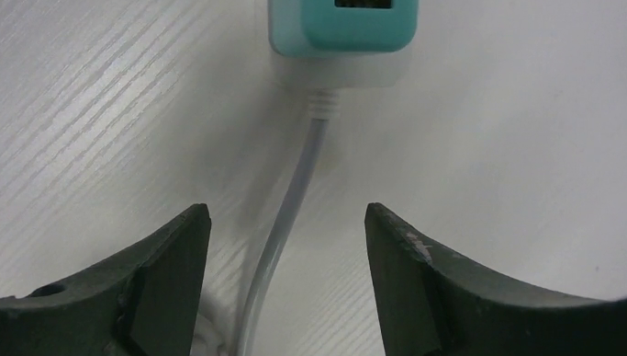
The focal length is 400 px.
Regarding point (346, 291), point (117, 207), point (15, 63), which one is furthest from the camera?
point (346, 291)

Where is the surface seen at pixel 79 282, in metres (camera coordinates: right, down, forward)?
(-0.047, 0.021, 0.077)

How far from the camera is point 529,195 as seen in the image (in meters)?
0.197

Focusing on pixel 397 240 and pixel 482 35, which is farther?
pixel 482 35

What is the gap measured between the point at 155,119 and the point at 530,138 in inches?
6.51

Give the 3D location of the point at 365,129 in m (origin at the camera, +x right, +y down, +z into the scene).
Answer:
(0.022, -0.020, 0.167)

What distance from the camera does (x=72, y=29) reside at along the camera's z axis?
0.130 m

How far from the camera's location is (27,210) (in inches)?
5.60

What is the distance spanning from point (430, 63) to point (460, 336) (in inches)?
4.88

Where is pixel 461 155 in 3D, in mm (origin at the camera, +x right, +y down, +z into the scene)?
(66, -10, 182)

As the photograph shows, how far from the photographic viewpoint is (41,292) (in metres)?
0.073

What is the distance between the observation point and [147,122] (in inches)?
5.69

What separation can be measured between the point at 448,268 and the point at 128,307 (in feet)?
0.220

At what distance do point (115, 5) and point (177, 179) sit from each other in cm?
6.6

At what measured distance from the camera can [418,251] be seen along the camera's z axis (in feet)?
0.323

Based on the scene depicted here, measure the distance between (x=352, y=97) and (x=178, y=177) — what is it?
0.252ft

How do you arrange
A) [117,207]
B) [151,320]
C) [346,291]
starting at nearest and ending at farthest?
[151,320], [117,207], [346,291]

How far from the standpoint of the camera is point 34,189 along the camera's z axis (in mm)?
141

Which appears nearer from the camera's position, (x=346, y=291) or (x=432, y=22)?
(x=432, y=22)

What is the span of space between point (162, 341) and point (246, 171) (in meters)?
0.077

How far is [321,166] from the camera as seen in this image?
0.547ft

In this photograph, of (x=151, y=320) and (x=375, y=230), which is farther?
(x=375, y=230)

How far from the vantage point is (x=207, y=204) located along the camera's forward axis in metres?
0.159
